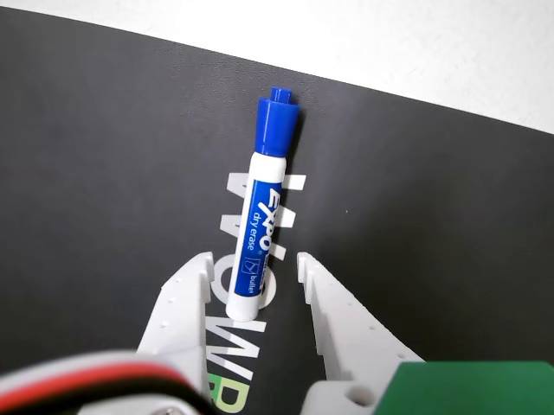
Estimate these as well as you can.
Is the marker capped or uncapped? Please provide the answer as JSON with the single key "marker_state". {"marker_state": "capped"}
Calculate the distance from point (203, 126) to the dark mat at (105, 173). 2.7 in.
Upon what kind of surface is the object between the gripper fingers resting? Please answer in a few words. A black mat with printed lettering
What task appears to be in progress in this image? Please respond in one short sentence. The gripper appears to be positioned to pick up a dry-erase marker.
In this picture, how far from the camera is the dark mat at (105, 173)? 7.0 in.
